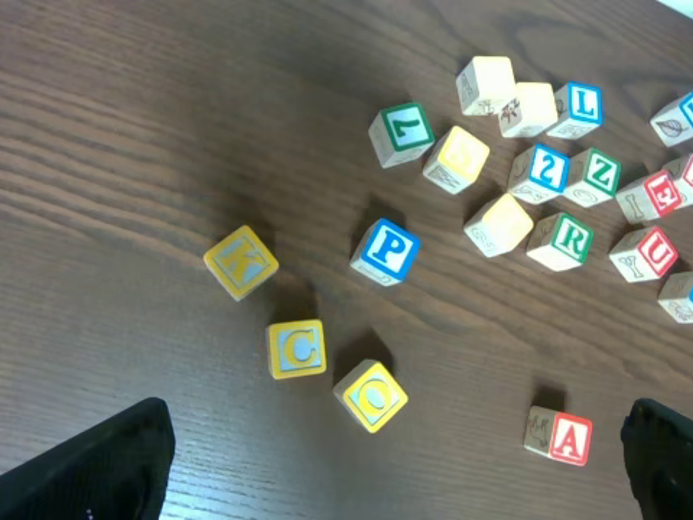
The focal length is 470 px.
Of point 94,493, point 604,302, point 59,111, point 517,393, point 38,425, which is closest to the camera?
point 94,493

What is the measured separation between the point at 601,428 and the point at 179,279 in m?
0.312

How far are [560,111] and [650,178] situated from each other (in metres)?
0.088

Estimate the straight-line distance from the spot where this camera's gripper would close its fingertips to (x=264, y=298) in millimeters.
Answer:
209

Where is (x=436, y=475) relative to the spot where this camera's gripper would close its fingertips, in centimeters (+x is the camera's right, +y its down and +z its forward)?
(5.0, 10.7, 20.5)

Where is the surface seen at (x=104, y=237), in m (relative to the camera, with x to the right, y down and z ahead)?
(-0.137, -0.013, 0.282)

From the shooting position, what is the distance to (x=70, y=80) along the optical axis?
29.2 cm

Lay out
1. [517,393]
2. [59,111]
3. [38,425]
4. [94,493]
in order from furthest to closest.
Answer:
[517,393], [59,111], [38,425], [94,493]

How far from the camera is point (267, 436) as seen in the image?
0.929ft

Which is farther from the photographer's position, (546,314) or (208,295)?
(546,314)

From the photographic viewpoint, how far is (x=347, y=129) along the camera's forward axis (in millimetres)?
324

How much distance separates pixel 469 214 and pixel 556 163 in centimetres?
7.1

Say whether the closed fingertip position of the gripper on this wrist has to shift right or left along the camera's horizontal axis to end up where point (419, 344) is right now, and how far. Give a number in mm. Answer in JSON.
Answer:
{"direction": "right", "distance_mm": 40}

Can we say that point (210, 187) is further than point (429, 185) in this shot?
No

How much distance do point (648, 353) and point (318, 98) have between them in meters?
0.319

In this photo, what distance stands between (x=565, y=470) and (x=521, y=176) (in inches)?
8.36

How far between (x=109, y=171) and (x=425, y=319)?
214 millimetres

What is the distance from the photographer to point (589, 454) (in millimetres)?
325

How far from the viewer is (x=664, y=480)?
7.3cm

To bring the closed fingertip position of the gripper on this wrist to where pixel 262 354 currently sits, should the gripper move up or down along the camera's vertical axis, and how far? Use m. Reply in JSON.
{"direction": "down", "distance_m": 0.023}

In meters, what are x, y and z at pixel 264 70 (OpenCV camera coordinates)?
(-0.053, -0.126, 0.319)

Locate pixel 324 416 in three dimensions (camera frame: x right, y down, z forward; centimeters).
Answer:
(-1.3, 9.6, 29.2)

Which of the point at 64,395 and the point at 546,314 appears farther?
the point at 546,314

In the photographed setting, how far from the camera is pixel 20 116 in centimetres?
28.4

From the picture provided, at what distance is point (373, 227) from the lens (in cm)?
28.7

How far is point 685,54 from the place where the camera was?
0.409 m

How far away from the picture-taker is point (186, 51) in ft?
1.015
